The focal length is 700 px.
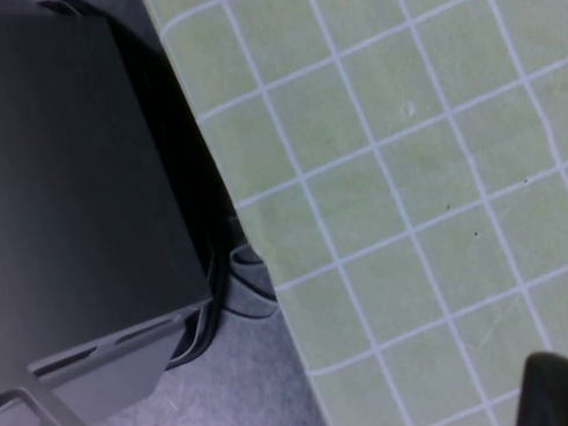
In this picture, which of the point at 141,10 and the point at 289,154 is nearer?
the point at 289,154

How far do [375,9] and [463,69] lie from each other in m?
0.05

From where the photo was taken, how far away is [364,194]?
1.153 feet

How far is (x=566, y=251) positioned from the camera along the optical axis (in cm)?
35.1

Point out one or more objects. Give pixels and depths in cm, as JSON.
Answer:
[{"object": "green gridded mat", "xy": [447, 156], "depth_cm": 34.9}]

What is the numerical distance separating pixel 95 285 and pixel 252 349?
37.9 centimetres

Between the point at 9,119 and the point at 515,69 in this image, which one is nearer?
the point at 515,69

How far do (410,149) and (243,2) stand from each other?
110mm

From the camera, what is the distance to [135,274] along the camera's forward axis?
33.28 inches

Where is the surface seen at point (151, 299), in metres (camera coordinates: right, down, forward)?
(-0.161, 0.106, 0.856)

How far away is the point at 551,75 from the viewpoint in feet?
1.14

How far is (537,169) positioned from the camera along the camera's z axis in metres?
0.35

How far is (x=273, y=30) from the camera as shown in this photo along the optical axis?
348 mm

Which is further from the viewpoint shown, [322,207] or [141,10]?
[141,10]

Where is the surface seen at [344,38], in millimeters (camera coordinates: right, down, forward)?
(30, -86, 348)

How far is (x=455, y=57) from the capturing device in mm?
347

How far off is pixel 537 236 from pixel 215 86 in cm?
17.8

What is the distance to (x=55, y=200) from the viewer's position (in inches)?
30.17
